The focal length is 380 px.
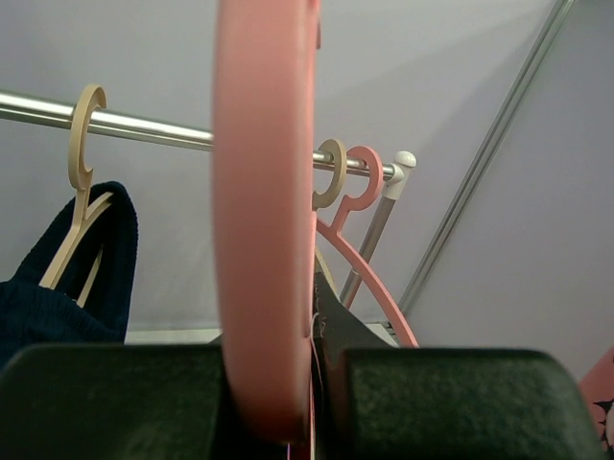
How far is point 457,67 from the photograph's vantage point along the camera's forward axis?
818 millimetres

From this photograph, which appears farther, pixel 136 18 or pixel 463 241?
pixel 463 241

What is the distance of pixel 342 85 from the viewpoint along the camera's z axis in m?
0.73

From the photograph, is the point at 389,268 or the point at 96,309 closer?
the point at 96,309

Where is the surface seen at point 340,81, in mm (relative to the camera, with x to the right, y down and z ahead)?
(61, -295, 724)

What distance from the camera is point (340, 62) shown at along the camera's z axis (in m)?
0.70

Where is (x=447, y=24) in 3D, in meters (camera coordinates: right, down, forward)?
(0.284, -0.428, 0.756)

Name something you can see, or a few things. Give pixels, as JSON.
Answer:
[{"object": "pink hanger", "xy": [263, 191]}]

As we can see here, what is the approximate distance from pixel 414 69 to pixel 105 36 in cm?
57.4

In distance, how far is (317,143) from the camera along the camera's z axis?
76.9cm

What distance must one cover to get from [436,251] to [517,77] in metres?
0.49

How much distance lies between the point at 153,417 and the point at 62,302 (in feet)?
0.80

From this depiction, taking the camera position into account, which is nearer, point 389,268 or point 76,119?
point 76,119

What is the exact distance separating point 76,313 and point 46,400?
257mm

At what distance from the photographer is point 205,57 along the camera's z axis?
605 mm

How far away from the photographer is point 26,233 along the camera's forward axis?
625mm

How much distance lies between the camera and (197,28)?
22.79 inches

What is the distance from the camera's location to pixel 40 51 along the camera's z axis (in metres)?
0.52
